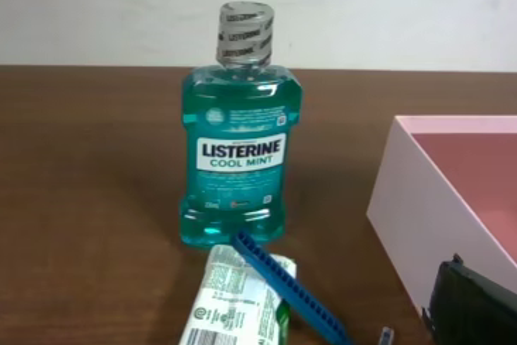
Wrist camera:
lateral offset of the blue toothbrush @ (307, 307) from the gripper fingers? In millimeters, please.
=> 54 mm right, approximately.
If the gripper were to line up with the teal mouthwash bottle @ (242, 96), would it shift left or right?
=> Right, judging by the image.
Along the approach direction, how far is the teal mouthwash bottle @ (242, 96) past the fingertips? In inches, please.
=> Around 7.1 in to go.
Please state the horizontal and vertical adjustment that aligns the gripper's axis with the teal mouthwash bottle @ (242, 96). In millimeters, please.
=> Move the gripper 17 mm right and 31 mm down.
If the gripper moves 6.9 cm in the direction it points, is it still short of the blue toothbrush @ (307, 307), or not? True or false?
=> true
